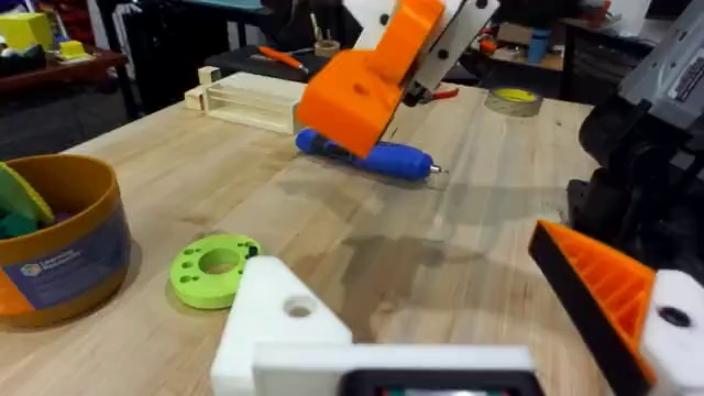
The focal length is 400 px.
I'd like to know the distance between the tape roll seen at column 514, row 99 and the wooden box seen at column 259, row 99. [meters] Around 0.491m.
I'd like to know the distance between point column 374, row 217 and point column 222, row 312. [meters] Around 0.209m.
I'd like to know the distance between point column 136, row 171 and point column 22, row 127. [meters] Around 2.780m.
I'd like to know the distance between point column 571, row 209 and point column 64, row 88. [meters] Around 3.870m.
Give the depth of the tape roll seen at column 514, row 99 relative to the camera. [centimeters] Around 78.8cm.
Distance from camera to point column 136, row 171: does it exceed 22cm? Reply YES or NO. YES.
